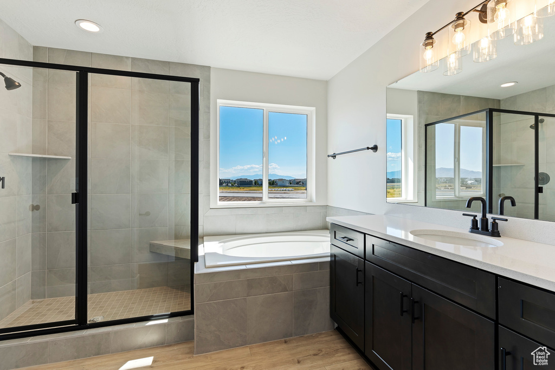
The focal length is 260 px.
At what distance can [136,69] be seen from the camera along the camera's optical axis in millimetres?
2703

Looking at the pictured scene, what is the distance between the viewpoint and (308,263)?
2061 millimetres

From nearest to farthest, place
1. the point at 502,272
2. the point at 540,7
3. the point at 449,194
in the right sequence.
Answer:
the point at 502,272, the point at 540,7, the point at 449,194

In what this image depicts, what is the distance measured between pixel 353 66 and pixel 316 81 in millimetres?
631

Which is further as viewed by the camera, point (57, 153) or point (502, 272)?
point (57, 153)

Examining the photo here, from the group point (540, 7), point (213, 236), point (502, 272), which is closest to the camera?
point (502, 272)

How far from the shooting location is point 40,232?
6.06ft

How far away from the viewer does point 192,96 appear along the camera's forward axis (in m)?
2.10

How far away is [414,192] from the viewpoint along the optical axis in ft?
6.46

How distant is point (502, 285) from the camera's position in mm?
895

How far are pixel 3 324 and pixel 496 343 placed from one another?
9.12 ft

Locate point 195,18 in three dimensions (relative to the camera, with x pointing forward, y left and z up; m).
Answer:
(2.02, 0.63, 1.28)

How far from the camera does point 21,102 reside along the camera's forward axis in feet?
5.92

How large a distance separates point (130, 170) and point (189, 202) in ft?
1.63

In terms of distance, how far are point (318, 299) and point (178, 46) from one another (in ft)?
8.38

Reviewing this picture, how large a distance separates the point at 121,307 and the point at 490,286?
2.29m

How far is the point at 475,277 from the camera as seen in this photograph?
0.99 m

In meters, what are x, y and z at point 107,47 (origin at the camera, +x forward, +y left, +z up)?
(2.47, 1.59, 1.29)

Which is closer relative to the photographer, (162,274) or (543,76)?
(543,76)

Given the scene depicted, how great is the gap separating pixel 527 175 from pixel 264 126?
247 cm

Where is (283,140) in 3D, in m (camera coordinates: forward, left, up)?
(3.31, -0.07, 0.56)

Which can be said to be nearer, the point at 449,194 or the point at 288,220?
the point at 449,194

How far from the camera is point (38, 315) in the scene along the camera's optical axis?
185 centimetres
